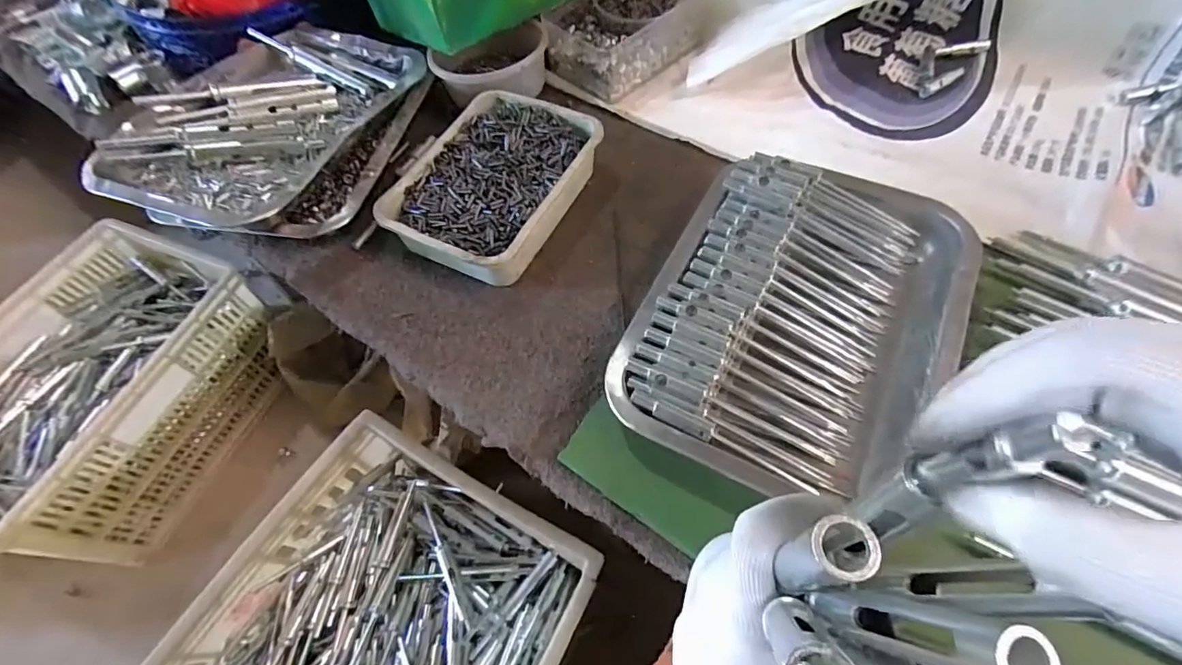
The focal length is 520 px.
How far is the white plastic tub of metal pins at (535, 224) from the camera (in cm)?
42.9
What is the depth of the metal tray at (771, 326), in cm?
35.2
